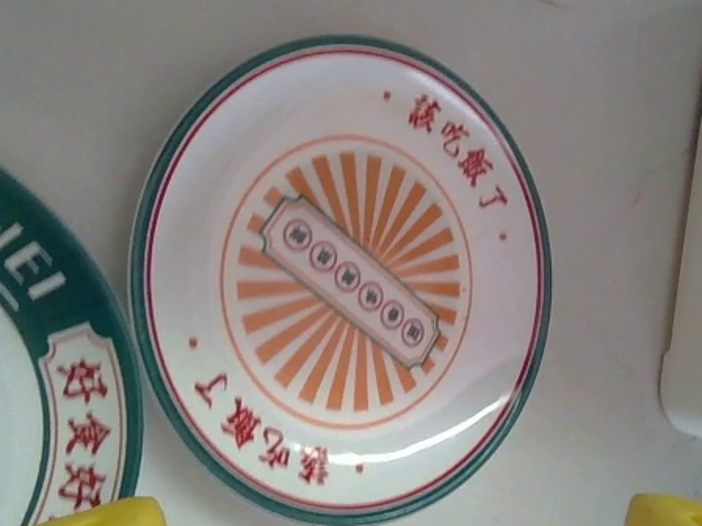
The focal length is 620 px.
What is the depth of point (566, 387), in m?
0.312
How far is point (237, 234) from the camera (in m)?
0.210
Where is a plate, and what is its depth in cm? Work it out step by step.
Position in the image: (340, 259)
Endpoints: (340, 36), (340, 523)
Size in the image = 523 - 36 = 487 px
Actual size: about 17.5 cm
Depth = focal length * actual size / size in the image = 620 * 17.5 / 487 = 22.3 cm
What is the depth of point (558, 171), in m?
0.306
